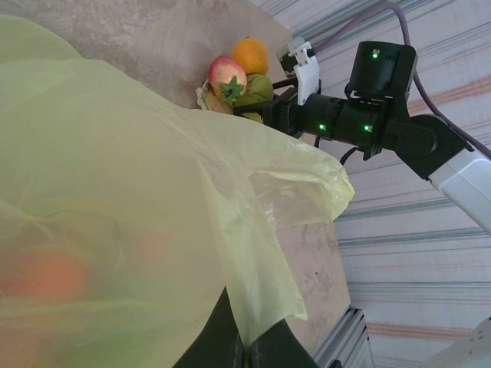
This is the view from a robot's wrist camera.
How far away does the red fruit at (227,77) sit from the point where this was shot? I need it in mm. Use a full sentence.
Relative to the camera, the red fruit at (227,77) sits at a depth of 403 millimeters.
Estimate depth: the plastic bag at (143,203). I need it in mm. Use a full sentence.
In camera coordinates, the plastic bag at (143,203) has a depth of 302 millimeters.
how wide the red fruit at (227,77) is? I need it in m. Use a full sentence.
From the image, the width of the red fruit at (227,77) is estimated at 0.060 meters.
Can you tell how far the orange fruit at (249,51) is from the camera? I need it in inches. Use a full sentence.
The range from the camera to the orange fruit at (249,51) is 18.0 inches.
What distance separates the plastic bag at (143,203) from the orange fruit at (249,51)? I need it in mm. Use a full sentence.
The real-world distance between the plastic bag at (143,203) and the orange fruit at (249,51) is approximately 292 millimeters.
